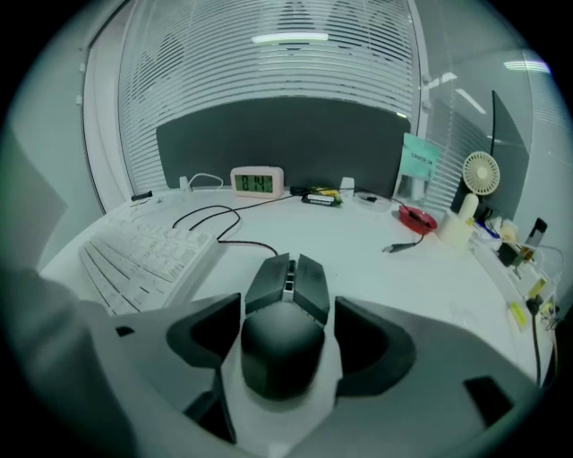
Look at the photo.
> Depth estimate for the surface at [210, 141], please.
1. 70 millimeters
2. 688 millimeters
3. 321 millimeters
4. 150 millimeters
3
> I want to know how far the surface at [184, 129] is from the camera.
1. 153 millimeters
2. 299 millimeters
2
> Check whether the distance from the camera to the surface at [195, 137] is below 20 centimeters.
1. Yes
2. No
2
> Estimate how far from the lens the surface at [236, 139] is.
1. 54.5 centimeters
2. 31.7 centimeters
2
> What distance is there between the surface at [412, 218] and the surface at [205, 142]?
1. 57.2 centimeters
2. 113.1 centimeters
1
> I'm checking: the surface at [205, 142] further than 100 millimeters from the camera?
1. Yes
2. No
1
